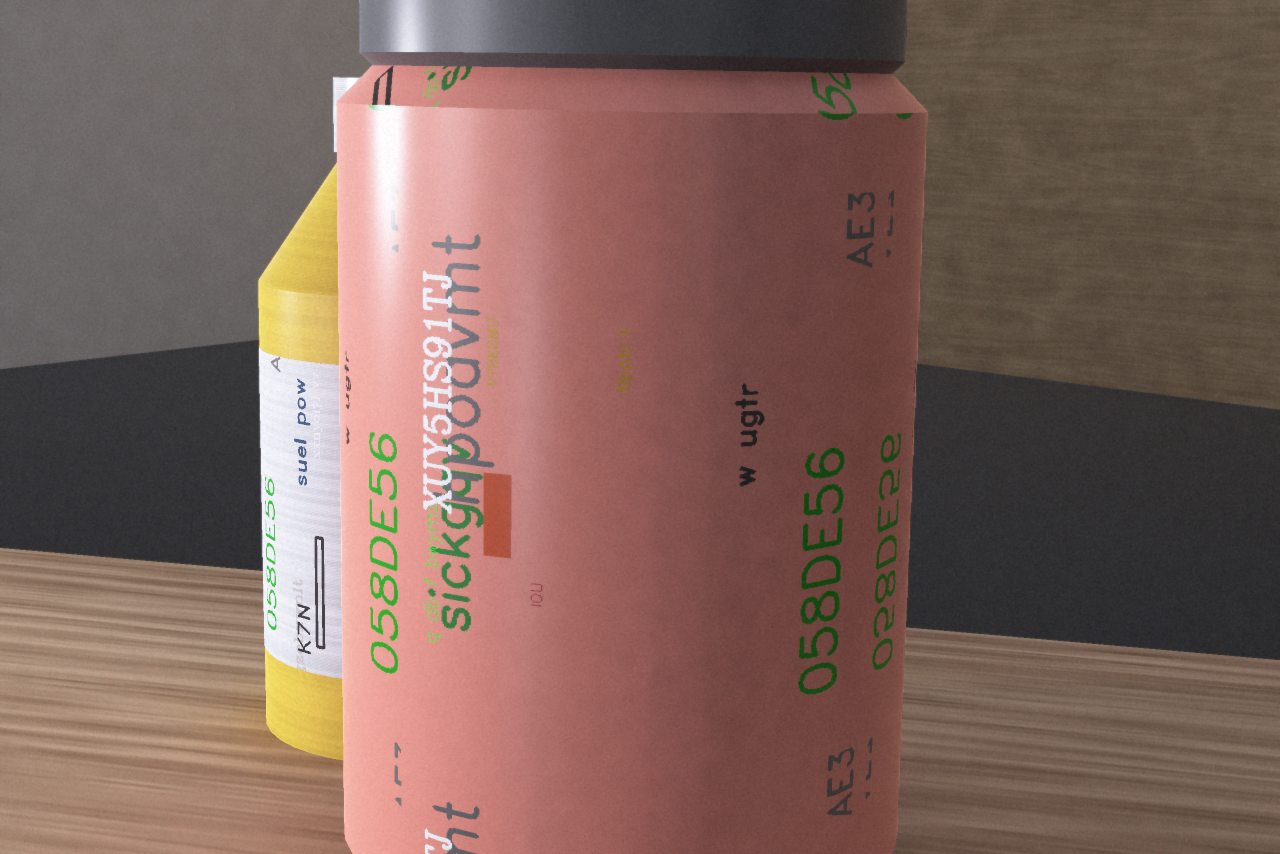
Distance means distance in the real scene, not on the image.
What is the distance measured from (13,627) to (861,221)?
9.56 inches

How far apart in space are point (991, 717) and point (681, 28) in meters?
0.18

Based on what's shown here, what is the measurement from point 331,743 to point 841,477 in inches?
4.94

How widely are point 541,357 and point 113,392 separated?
2.96 meters

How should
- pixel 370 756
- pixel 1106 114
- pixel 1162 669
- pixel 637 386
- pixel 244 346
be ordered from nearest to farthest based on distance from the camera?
pixel 637 386 < pixel 370 756 < pixel 1162 669 < pixel 1106 114 < pixel 244 346

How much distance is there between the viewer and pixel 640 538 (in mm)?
252

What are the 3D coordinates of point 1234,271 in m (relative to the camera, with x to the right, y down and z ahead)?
(0.958, -0.250, 3.143)

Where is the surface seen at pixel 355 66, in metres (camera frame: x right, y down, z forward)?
(-0.557, -0.706, 3.820)

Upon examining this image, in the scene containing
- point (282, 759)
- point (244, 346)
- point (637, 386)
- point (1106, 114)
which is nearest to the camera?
point (637, 386)

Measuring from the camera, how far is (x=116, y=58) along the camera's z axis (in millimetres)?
3410

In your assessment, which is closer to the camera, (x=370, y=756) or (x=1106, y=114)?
(x=370, y=756)

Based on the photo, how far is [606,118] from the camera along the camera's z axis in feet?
0.80

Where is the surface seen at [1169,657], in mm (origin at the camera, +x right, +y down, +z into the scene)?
(112, 49, 414)

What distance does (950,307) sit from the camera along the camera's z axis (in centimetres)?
349.9

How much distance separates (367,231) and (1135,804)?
0.538 feet

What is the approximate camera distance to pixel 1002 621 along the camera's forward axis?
1.87 metres

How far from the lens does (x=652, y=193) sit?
24.4 cm

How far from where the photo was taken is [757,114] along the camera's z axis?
0.25 m

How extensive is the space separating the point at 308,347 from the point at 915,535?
1.93 meters

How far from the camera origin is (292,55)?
12.140ft

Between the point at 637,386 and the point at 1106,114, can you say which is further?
the point at 1106,114

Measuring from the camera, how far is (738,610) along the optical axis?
257 mm

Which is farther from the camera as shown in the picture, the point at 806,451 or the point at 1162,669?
the point at 1162,669
